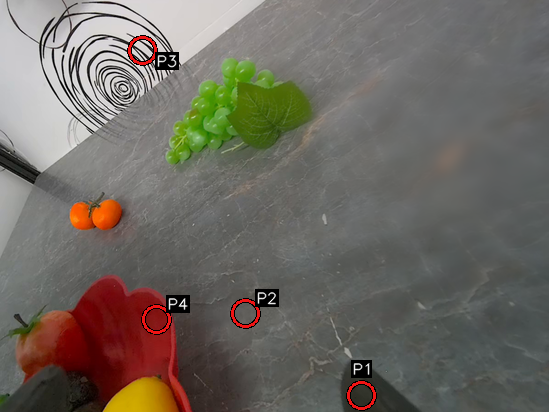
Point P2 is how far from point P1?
166 mm
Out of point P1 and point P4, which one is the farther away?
Point P4
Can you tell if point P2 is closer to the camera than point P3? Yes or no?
Yes
